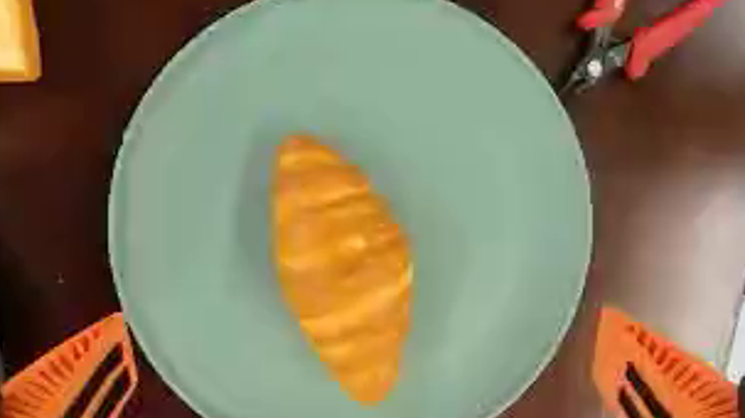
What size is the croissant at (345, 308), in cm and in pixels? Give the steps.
True size ≈ 12.4 cm
Endpoints: (337, 156), (350, 394)
Size in the image = √((350 − 337)² + (394 − 156)²) = 238 px
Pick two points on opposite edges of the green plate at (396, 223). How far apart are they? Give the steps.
True size ≈ 25.9 cm
Endpoints: (109, 223), (588, 223)
Size in the image = 588 − 109 = 479 px
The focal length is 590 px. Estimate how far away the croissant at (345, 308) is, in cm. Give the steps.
Depth = focal length × true size / size in the image = 590 × 12.4 / 238 = 30.7 cm
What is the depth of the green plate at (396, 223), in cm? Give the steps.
Depth = focal length × true size / size in the image = 590 × 25.9 / 479 = 31.9 cm
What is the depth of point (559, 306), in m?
0.329
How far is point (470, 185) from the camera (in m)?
0.333
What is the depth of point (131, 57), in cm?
32.1
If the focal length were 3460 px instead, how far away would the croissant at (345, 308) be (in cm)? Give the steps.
Depth = focal length × true size / size in the image = 3460 × 12.4 / 238 = 180.3 cm
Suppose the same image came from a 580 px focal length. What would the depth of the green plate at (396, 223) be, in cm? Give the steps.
Depth = focal length × true size / size in the image = 580 × 25.9 / 479 = 31.4 cm
